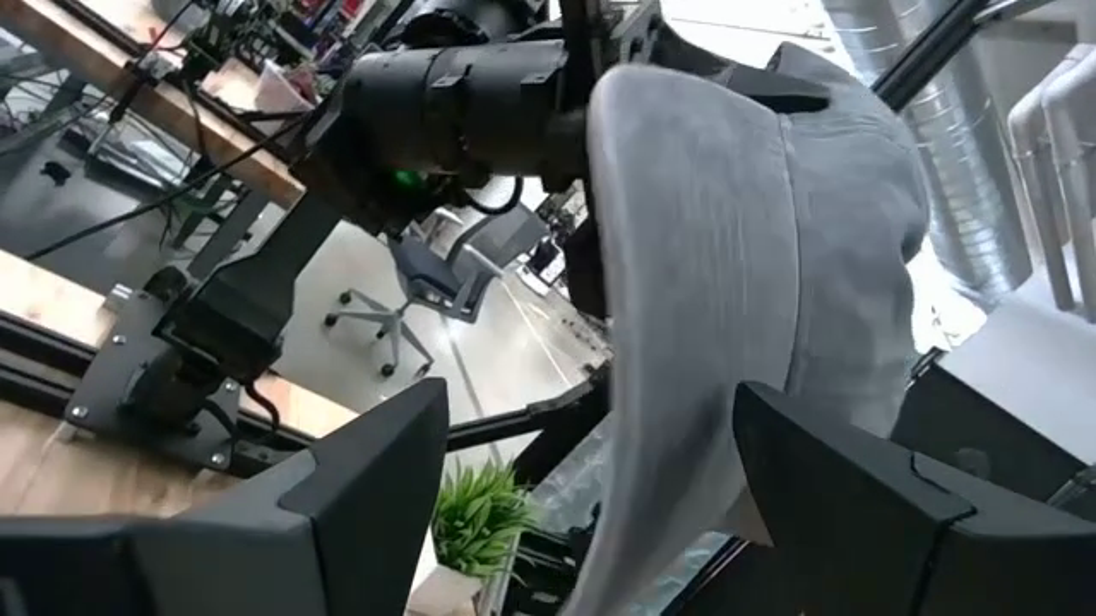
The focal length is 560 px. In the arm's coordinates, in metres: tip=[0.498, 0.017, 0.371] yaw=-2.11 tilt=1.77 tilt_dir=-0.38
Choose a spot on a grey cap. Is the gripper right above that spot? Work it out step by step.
Grey cap: pixel (720, 242)
Going straight down, the gripper lands at: (603, 409)
Error right in the image ≈ -0.002 m
Error up in the image ≈ 0.007 m
Image right, in the arm's axes = (cos(yaw), sin(yaw)) = (cos(-2.11), sin(-2.11)) = (-0.513, -0.858)
Image up, in the arm's axes = (-sin(yaw), cos(yaw)) = (0.858, -0.513)
Move = error right * image right + error up * image up = -0.002 * (-0.513, -0.858) + 0.007 * (0.858, -0.513) = (0.007, -0.002) m
Target = tip + move = (0.498, 0.017) + (0.007, -0.002) = (0.505, 0.015) m
Length of the move = sqrt(0.007^2 + (-0.002)^2) = 0.007 m
Lined up (within 0.02 m)? 0.007 < 0.02, so yes
